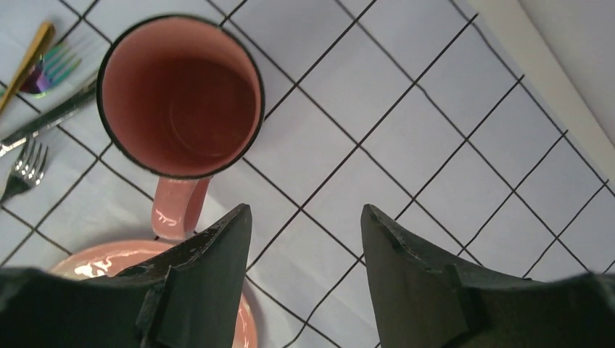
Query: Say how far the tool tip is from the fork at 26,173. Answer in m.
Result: 0.263 meters.
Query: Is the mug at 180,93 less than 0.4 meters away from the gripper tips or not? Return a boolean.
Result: True
